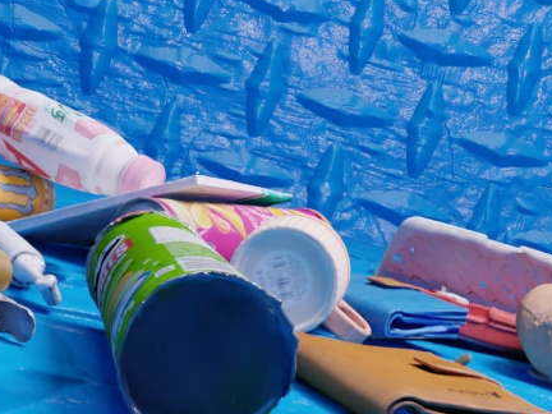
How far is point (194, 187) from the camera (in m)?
0.983
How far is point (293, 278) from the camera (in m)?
0.806
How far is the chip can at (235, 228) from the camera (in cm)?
95.4
